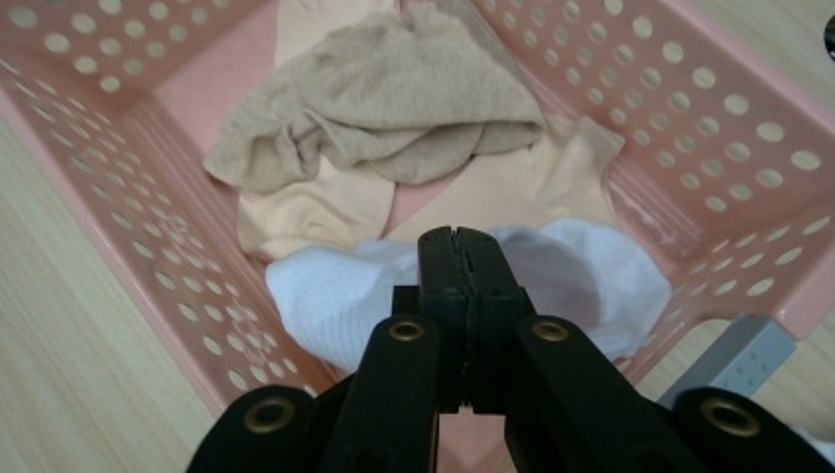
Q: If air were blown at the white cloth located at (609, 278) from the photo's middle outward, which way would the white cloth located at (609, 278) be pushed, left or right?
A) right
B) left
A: A) right
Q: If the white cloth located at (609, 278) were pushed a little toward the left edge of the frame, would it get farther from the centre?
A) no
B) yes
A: A) no
